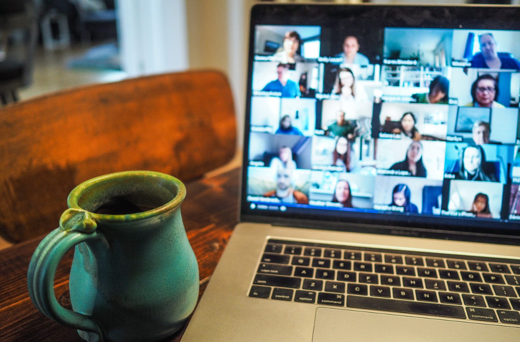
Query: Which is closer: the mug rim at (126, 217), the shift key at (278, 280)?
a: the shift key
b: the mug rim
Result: b
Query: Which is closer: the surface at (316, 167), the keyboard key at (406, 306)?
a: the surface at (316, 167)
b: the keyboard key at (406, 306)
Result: b
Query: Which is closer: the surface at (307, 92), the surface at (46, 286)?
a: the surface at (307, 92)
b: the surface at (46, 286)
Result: b
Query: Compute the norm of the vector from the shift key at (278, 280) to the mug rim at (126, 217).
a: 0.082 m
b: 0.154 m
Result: b
